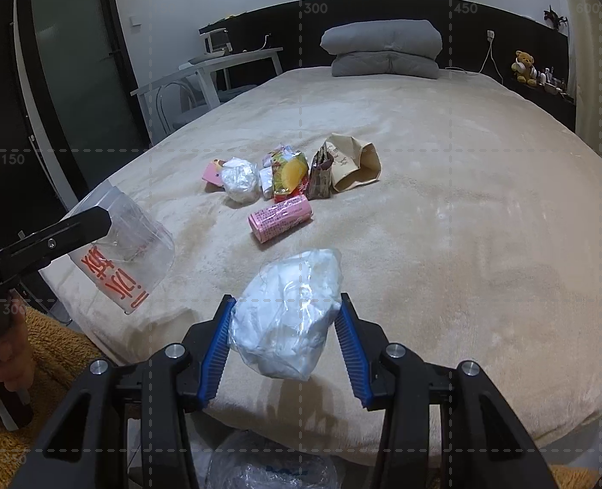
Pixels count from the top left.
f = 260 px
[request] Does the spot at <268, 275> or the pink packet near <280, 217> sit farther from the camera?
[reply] Looks like the pink packet near <280, 217>.
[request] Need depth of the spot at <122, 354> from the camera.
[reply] I'd estimate 25 cm.
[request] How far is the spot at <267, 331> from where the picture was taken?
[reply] Around 9 cm.
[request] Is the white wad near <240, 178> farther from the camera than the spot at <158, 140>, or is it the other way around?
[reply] It's the spot at <158, 140>.
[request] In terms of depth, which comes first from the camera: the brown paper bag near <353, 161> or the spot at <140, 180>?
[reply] It looks like the brown paper bag near <353, 161> is nearer.
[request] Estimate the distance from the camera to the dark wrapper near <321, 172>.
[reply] The depth is 31 cm.
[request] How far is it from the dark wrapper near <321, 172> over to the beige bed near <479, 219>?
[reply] Straight line: 20 cm.
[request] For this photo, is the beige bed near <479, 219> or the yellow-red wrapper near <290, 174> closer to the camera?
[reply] The beige bed is nearer the lens.
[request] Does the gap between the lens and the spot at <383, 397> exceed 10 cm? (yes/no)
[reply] No.
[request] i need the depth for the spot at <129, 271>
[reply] I'd say 14 cm.
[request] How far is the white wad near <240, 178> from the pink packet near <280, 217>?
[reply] About 10 cm.
